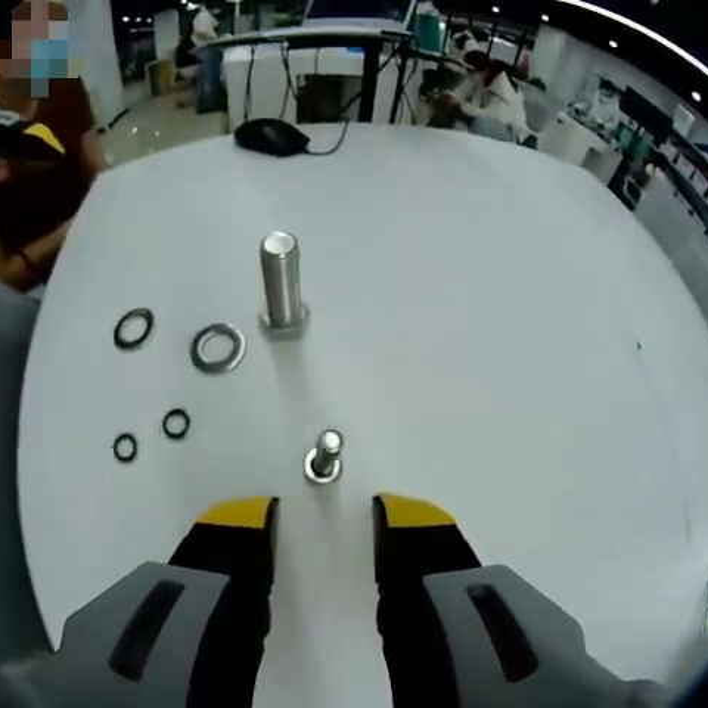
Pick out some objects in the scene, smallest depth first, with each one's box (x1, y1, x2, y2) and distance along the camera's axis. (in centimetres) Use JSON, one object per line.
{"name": "large silver bolt", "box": [260, 232, 308, 338], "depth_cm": 18.2}
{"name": "silver metal washer", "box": [190, 323, 246, 373], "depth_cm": 18.7}
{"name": "black computer mouse", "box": [235, 118, 310, 156], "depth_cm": 31.4}

